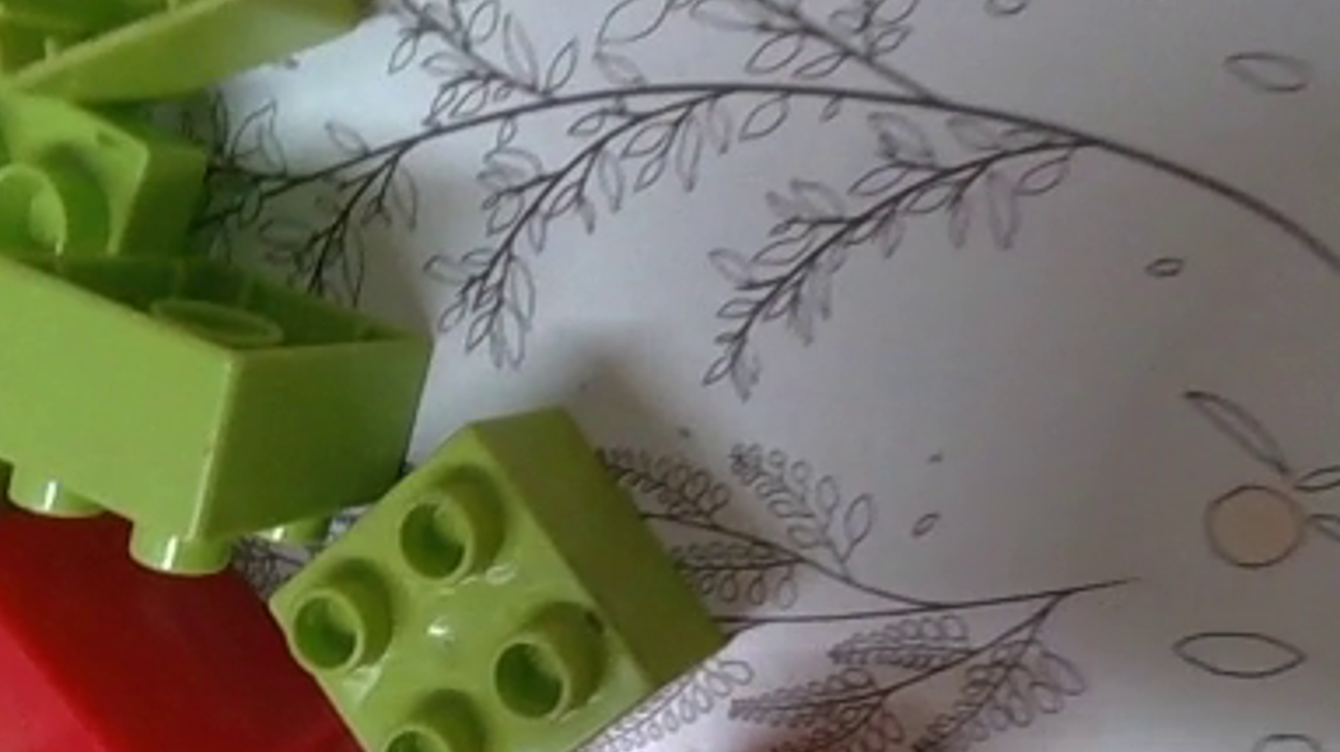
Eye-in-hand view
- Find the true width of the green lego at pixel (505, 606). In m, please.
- 0.036m
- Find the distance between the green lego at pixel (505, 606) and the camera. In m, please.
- 0.131m
